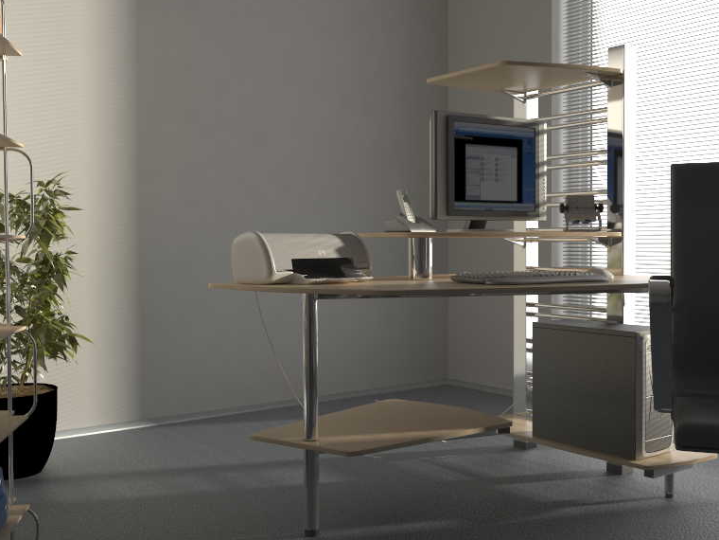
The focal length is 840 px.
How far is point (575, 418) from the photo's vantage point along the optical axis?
295 centimetres

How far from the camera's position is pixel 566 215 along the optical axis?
305cm

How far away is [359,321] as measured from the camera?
4.68 metres

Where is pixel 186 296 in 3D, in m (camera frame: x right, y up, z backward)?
(-0.84, -0.13, -4.06)

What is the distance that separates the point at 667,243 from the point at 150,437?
8.31ft

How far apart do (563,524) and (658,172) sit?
2166mm

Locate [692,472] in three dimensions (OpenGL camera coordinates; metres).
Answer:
(1.23, -0.75, -3.11)

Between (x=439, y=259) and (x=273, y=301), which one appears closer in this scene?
(x=273, y=301)

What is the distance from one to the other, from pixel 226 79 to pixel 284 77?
0.34 m

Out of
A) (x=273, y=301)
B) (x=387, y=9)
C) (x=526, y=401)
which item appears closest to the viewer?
(x=526, y=401)

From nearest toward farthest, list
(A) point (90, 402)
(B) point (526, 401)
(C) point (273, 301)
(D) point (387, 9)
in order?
(B) point (526, 401), (A) point (90, 402), (C) point (273, 301), (D) point (387, 9)

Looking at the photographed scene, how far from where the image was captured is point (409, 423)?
2.68 meters

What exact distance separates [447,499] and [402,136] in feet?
8.37

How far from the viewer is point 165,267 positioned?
3.99 meters

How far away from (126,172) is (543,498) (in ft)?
7.66

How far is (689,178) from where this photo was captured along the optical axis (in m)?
2.03

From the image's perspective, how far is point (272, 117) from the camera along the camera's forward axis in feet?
14.2

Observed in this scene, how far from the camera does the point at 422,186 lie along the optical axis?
4.93 m

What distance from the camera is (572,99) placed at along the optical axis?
176 inches

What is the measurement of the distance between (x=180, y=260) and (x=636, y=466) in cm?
230

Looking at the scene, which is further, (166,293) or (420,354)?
(420,354)

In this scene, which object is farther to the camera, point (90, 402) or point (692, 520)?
point (90, 402)

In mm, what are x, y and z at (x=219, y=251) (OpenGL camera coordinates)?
(-692, 92, -4161)
